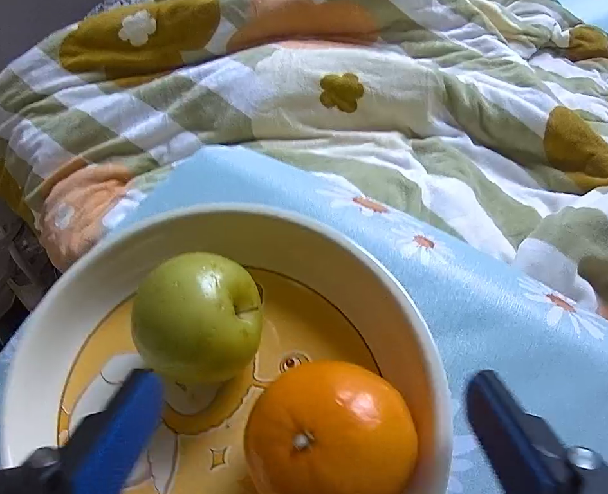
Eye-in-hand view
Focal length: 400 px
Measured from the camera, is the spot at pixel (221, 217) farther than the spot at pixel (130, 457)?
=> yes
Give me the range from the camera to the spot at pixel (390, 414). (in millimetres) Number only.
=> 109
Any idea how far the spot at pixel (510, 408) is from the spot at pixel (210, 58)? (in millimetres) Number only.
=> 729
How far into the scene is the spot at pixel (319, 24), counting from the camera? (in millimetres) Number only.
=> 623
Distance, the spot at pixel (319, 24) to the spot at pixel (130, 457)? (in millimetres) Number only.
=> 706
